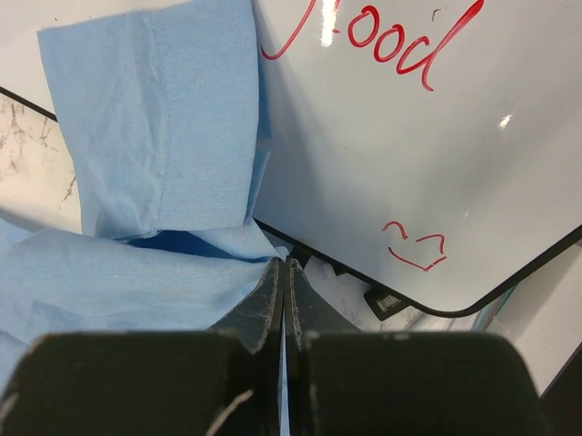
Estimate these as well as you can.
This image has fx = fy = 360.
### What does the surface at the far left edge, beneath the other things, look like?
It is a pale, off-white surface with darker marble-like veins.

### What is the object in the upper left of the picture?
It is a piece of light blue fabric with a seam or stitched line across it.

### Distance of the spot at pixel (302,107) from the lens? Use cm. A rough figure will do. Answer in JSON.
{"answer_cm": 18}

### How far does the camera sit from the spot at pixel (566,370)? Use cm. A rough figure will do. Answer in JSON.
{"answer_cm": 23}

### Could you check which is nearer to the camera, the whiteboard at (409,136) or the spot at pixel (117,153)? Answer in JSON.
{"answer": "whiteboard at (409,136)"}

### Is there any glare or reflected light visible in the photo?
Yes, there are small bright reflections on the glossy white surface.

